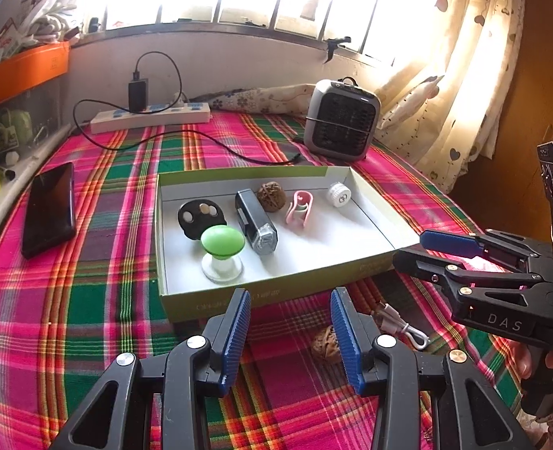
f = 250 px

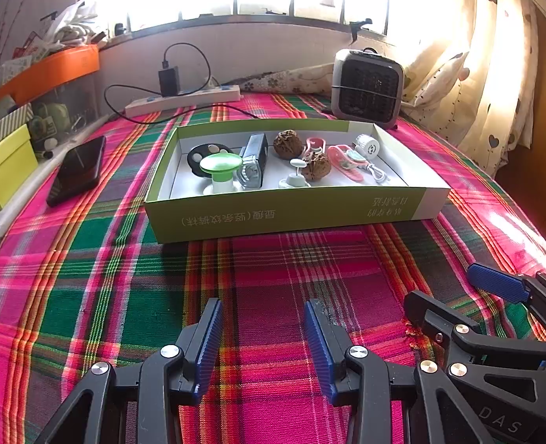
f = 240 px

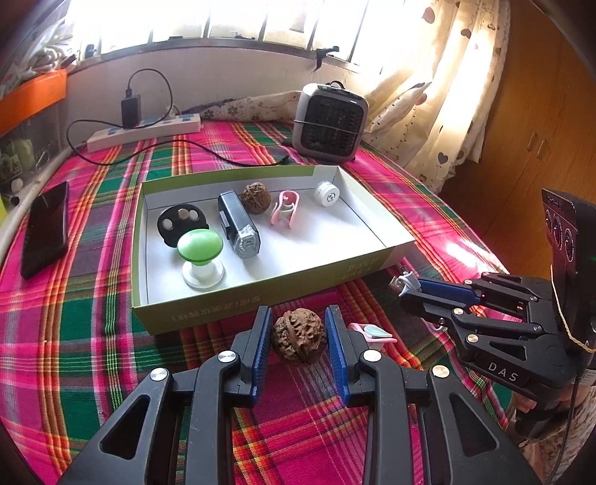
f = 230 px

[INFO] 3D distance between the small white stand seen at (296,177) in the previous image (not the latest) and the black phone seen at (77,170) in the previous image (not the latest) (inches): 11
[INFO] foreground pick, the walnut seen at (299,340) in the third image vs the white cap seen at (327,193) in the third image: walnut
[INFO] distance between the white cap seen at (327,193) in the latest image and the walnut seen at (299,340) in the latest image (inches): 8
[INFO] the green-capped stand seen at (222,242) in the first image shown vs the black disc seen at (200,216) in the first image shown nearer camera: green-capped stand
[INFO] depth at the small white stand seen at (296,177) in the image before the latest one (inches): 7
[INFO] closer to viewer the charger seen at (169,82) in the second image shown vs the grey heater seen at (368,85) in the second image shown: grey heater
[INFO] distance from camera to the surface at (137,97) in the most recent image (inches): 11
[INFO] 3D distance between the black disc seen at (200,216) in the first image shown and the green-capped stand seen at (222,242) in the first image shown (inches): 2
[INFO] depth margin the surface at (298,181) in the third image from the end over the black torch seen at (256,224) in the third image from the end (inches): 4
